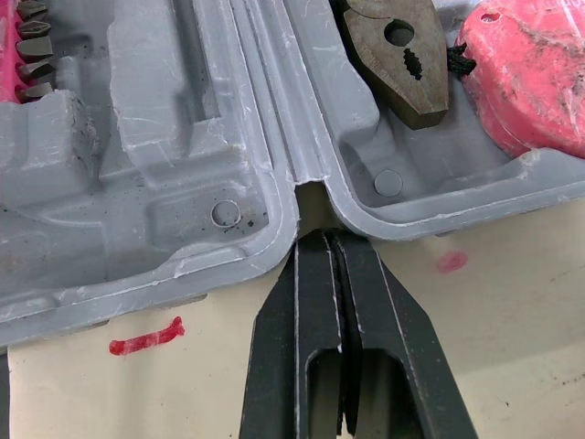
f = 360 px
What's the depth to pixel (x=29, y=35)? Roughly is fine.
roughly 11 centimetres
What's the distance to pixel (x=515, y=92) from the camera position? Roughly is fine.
roughly 9 centimetres
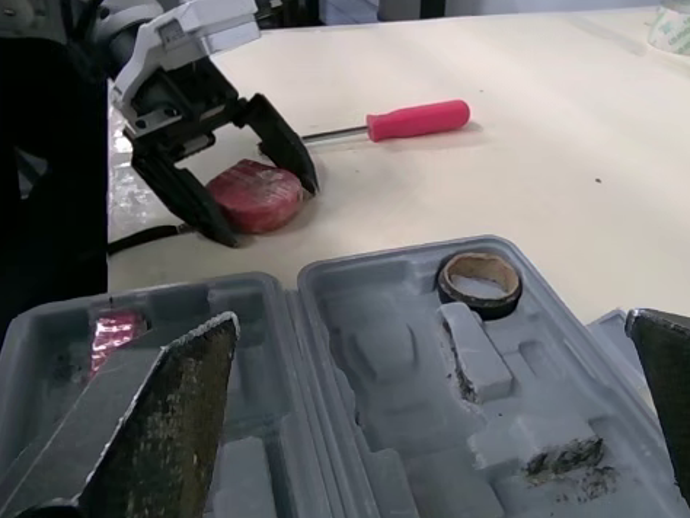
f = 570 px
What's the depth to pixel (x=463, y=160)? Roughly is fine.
roughly 43 centimetres
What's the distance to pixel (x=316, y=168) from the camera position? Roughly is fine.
roughly 42 centimetres
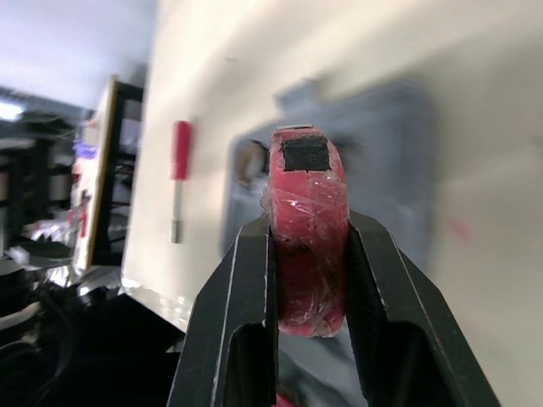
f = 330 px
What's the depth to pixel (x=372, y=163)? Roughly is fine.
roughly 18 centimetres
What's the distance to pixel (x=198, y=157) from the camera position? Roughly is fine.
roughly 43 centimetres
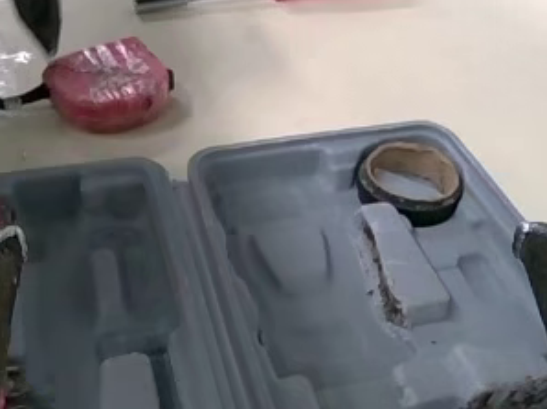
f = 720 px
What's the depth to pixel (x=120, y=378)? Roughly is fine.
roughly 22 centimetres
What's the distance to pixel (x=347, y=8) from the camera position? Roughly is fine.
roughly 46 centimetres
